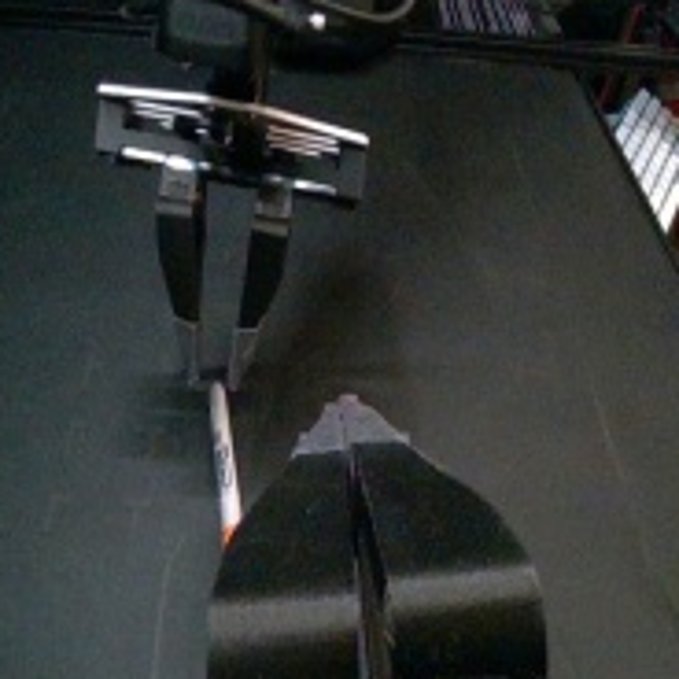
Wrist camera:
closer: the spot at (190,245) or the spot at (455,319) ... the spot at (190,245)
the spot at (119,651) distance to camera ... 29.3 cm
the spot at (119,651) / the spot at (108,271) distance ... 22.5 cm
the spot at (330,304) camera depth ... 43.9 cm
